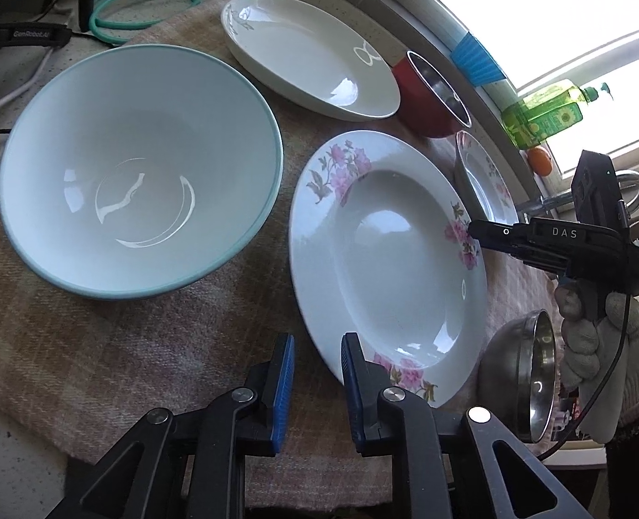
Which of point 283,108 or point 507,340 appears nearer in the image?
point 283,108

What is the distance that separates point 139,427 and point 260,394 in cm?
3.9

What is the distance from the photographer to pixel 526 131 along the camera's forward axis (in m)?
0.42

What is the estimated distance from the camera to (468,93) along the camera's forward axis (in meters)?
0.40

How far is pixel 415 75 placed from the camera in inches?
8.75

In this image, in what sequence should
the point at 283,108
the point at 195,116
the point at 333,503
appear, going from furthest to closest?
the point at 283,108, the point at 333,503, the point at 195,116

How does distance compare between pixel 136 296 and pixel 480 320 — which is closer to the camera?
pixel 136 296

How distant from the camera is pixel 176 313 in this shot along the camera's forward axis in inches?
4.77

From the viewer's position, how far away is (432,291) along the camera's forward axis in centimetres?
21.7

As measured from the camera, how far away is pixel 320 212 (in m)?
0.15

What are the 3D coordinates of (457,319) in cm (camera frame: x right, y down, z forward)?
(11.7, 5.1, 21.4)

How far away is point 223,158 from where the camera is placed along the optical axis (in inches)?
4.38

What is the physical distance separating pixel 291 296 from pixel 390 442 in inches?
4.09

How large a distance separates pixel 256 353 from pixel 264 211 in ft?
0.26

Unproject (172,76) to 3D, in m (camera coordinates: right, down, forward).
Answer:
(-0.066, -0.083, 0.094)

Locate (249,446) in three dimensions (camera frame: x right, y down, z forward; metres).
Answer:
(-0.019, 0.051, 0.062)

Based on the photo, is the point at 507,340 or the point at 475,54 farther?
the point at 475,54

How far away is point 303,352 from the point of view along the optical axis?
15.2 cm

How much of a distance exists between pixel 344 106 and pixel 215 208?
177mm

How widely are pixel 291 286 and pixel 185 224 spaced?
69mm

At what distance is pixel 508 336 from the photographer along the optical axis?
0.718 ft

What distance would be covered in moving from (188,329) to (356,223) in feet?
0.40

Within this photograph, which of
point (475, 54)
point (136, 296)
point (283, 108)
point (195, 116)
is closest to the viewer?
point (136, 296)
